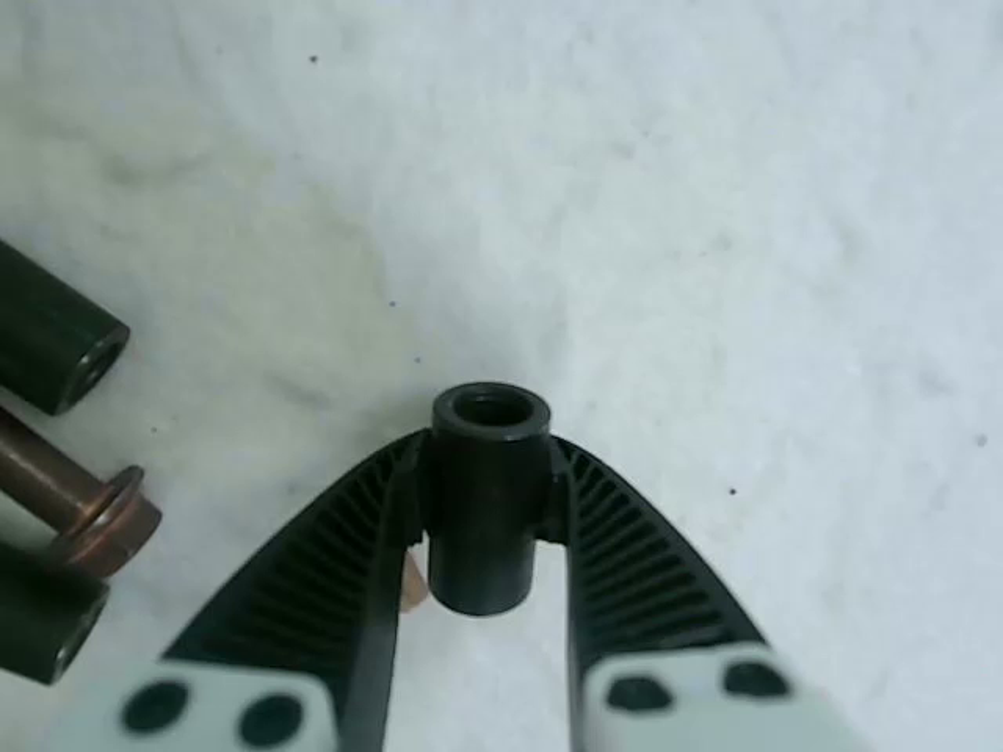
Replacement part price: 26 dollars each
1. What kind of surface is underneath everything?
It is a pale, whitish surface with faint stains and a few small dark specks.
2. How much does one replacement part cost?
One replacement part costs 26 dollars.
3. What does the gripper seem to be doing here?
It seems to be holding a short, dark, hollow cylinder upright between its two fingers.
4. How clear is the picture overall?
It is a bit soft and grainy, with dim, cool-toned lighting that leaves the dark parts short on detail.
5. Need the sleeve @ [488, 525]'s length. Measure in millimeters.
Around 40 mm long.
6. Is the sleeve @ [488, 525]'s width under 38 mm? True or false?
True.
